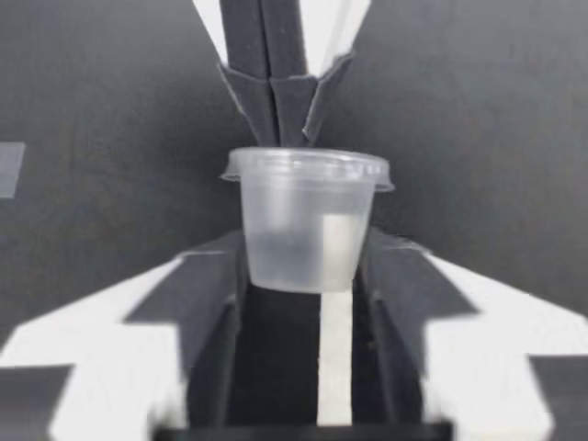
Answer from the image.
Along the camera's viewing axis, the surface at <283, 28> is 5 in out.
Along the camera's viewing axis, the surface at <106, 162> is 7 in out.
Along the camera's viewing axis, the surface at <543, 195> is 7 in out.
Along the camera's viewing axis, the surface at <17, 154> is 7 in out.
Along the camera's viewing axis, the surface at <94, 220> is 7 in out.
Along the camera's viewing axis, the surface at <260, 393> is 6 in out.
